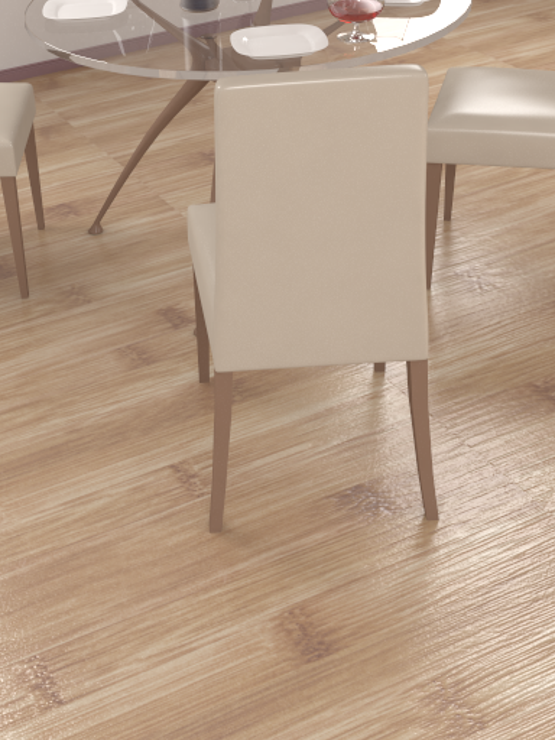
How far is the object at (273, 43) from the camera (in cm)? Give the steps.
Edges: (230, 45), (327, 38)
Actual size ≈ 23.3 cm
Size in the image = √((327 - 230)² + (45 - 38)²) = 97 px
Focal length ≈ 1280 px
Distance = focal length · actual size / size in the image = 1280 · 23.3 / 97 = 307.5 cm
